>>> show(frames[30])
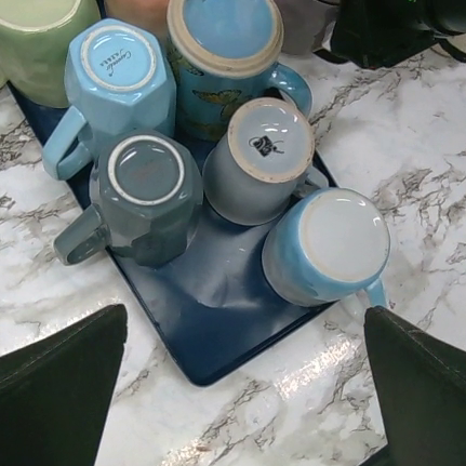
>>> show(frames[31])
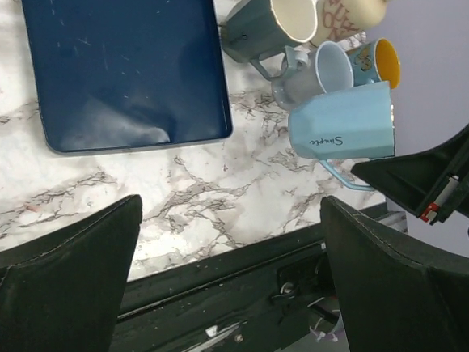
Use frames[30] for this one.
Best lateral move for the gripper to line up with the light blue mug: left.
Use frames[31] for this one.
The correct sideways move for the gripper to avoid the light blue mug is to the left.
